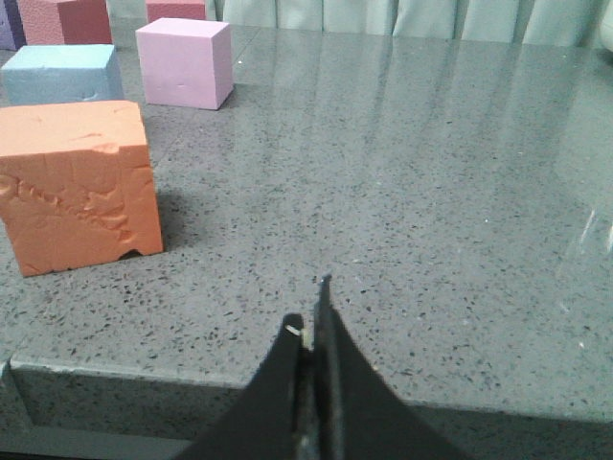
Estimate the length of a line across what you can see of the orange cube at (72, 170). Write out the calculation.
True size ≈ 8.0 cm
Opposite edges: (63, 104), (86, 264)
Size in the image = sqrt((86 - 63)^2 + (264 - 104)^2) = 162 px
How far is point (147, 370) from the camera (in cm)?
17.7
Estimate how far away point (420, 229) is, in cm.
26.6
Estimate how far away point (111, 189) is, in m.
0.210
